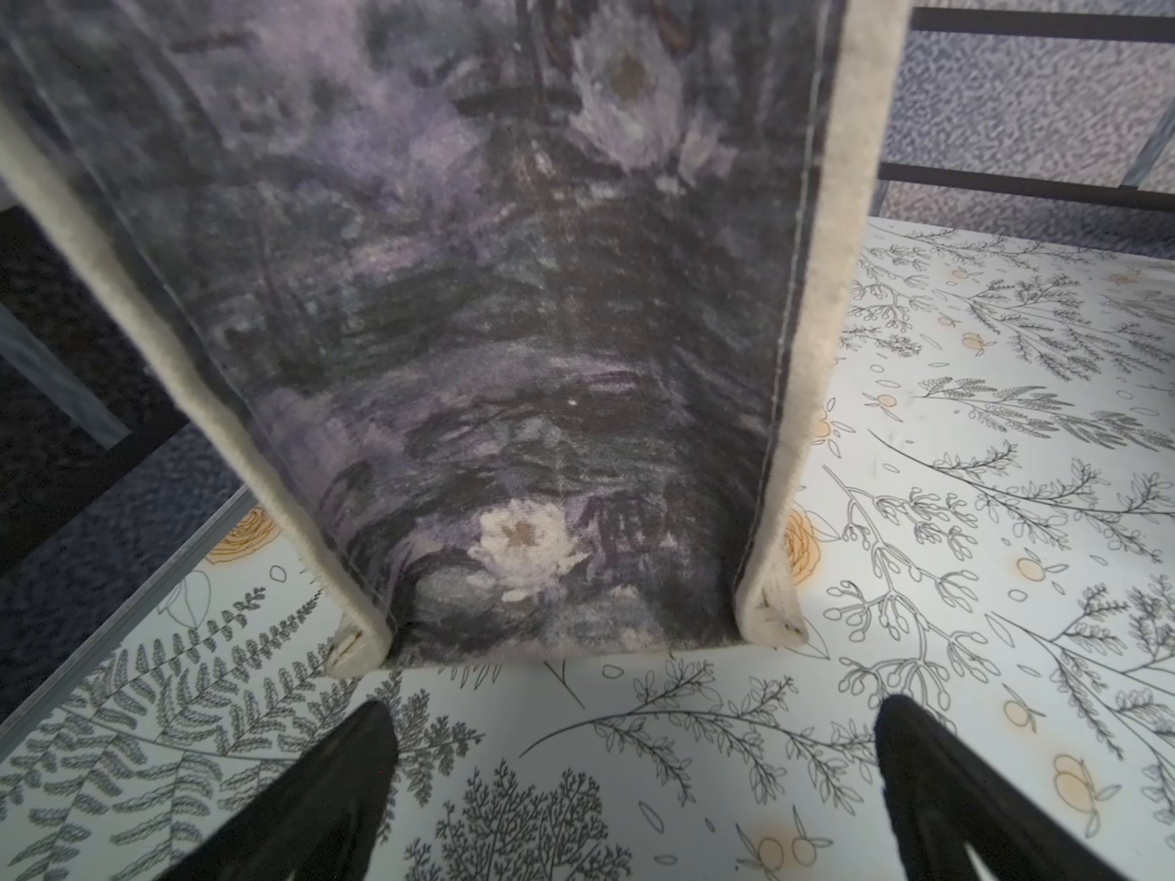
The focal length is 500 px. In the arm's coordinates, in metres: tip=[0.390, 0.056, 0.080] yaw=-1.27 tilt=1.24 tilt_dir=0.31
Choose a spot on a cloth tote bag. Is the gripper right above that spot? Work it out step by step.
Cloth tote bag: pixel (489, 343)
Spot straight below the gripper: (632, 797)
Error right in the picture ≈ -0.036 m
Error up in the picture ≈ 0.078 m
Picture right, in the arm's axes = (cos(yaw), sin(yaw)) = (cos(-1.27), sin(-1.27)) = (0.296, -0.955)
Picture up, in the arm's axes = (-sin(yaw), cos(yaw)) = (0.955, 0.296)
Move = error right · picture right + error up · picture up = -0.036 · (0.296, -0.955) + 0.078 · (0.955, 0.296) = (0.064, 0.057) m
Target = tip + move = (0.390, 0.056) + (0.064, 0.057) = (0.454, 0.113) m
Length of the move = √(0.064² + 0.057²) = 0.086 m
Lined up (within 0.02 m)? 0.086 ≥ 0.02, so no
